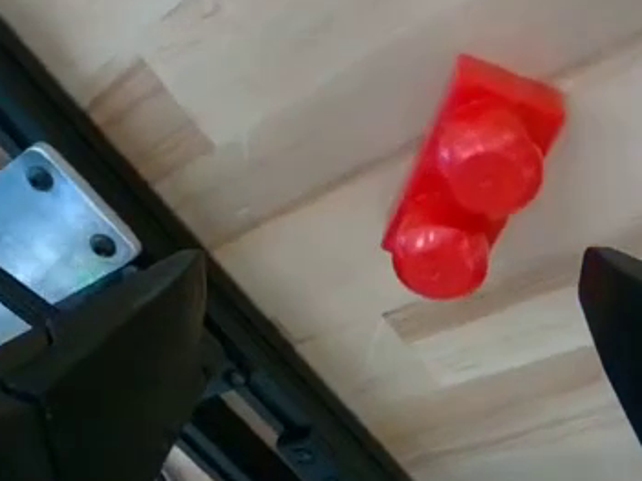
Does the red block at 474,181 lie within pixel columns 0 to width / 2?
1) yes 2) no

2)

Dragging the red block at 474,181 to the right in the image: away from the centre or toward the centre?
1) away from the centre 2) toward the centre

1)

